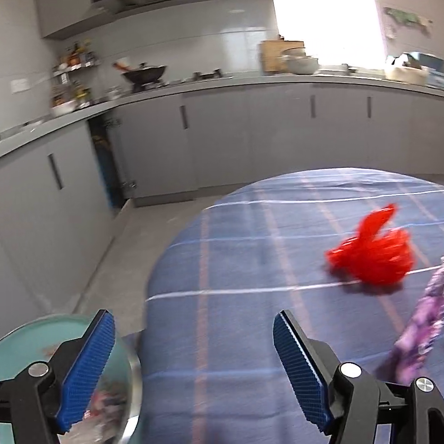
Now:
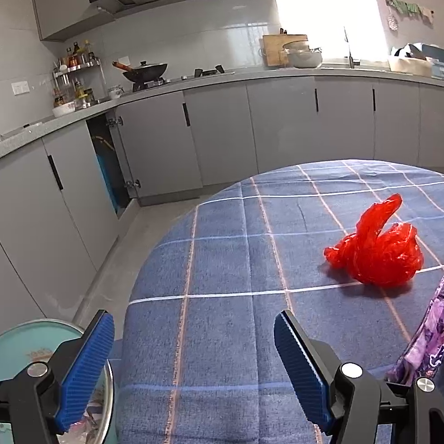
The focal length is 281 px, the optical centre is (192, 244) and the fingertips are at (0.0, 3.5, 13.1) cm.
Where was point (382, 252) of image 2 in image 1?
[377, 254]
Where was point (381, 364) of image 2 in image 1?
[376, 351]
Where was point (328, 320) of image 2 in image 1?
[330, 314]
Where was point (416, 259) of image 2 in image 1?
[409, 261]
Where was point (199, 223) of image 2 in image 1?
[209, 225]
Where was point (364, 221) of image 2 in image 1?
[361, 227]
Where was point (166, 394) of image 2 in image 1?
[193, 379]
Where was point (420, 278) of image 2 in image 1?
[411, 278]
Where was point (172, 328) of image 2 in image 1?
[193, 320]
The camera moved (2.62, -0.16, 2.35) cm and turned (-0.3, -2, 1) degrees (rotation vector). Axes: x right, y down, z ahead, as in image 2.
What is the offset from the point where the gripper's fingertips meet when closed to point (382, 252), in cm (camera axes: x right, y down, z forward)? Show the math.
Match in image 1: (377, 254)
Lens distortion: too large to triangulate
Depth by eye: about 19.4 cm
Right of the camera: about 15.7 cm
Down from the camera: about 0.7 cm
Offset = (right, down, depth) - fingertips = (15.7, 0.7, 19.4) - (0.0, 3.5, 13.1) = (15.7, -2.8, 6.3) cm
Between the fingers? no
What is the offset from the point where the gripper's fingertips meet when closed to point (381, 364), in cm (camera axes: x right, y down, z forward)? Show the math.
Match in image 1: (376, 351)
Lens distortion: too large to triangulate
Depth by eye: about 15.5 cm
Right of the camera: about 13.6 cm
Down from the camera: about 8.7 cm
Offset = (right, down, depth) - fingertips = (13.6, 8.7, 15.5) - (0.0, 3.5, 13.1) = (13.6, 5.2, 2.4) cm
Between the fingers? no
